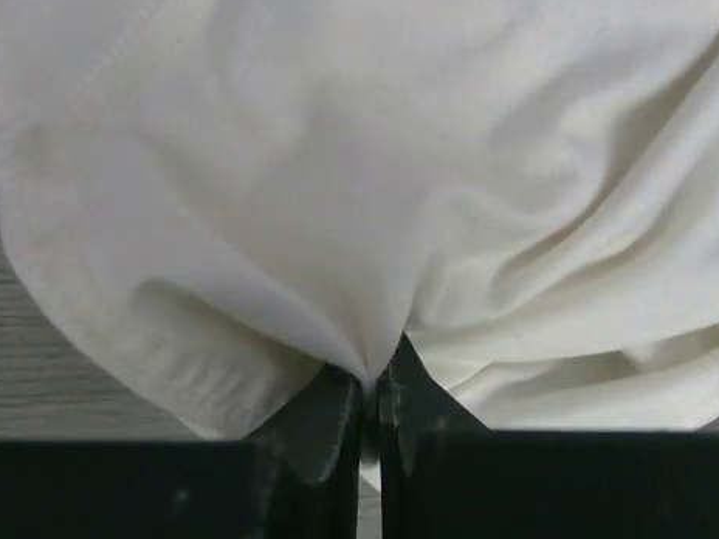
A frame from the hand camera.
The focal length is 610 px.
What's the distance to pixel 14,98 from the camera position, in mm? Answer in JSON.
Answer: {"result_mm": 115}
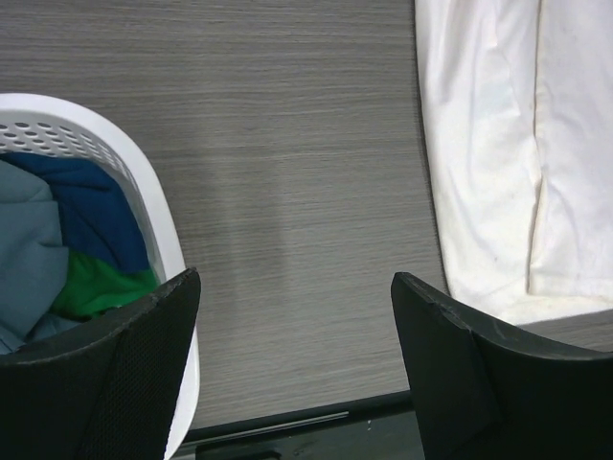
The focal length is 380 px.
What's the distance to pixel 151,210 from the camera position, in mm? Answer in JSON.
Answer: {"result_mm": 219}
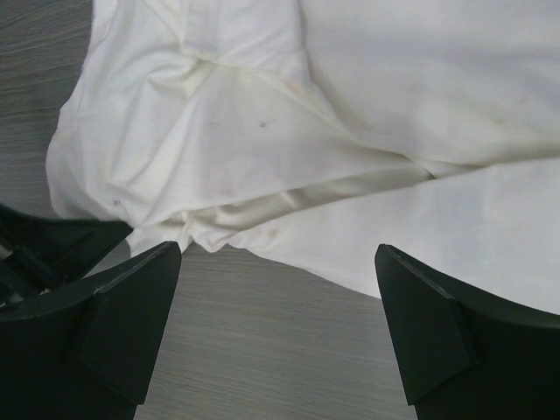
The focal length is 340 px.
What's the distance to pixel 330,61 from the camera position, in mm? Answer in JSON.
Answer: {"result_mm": 243}
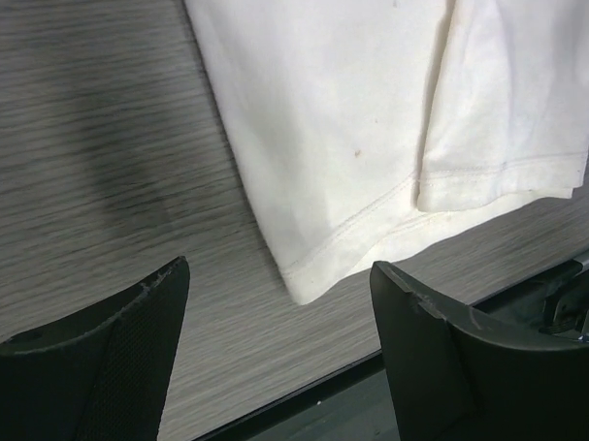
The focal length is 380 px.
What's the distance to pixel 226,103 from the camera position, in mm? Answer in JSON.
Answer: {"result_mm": 146}
